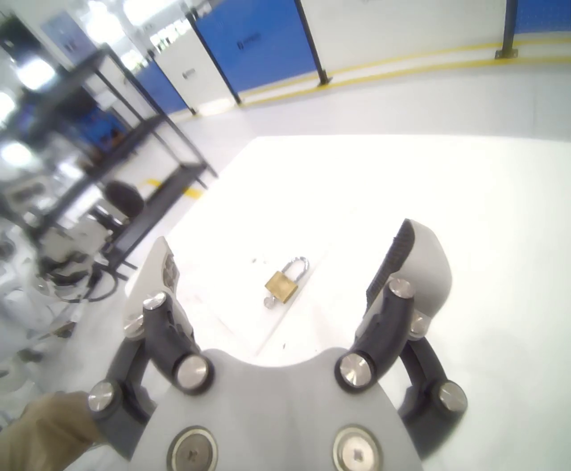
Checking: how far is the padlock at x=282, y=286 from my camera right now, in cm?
32.8 cm
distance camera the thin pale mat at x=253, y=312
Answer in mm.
336 mm
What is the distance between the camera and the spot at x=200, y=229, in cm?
54.0 cm
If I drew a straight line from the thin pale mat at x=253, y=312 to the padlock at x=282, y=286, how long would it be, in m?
0.064 m
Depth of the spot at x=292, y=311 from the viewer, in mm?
309 mm
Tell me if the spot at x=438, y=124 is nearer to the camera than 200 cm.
yes
